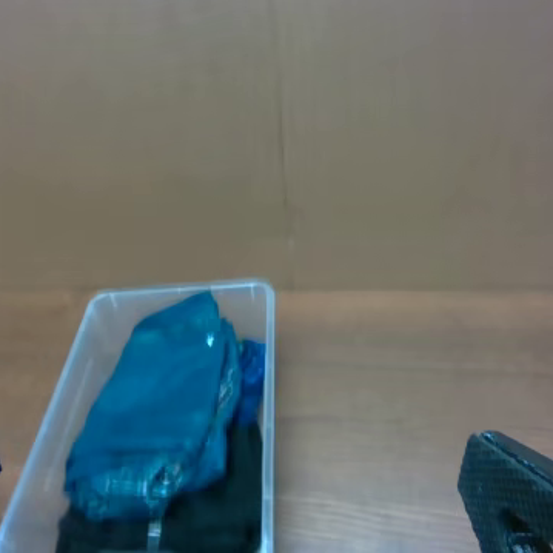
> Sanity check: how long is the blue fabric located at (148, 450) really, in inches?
I make the blue fabric located at (148, 450) about 11.5 inches.
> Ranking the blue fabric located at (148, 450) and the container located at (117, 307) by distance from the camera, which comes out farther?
I'd go with the container.
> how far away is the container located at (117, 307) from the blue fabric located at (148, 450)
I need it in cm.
The distance is about 29.1 centimeters.
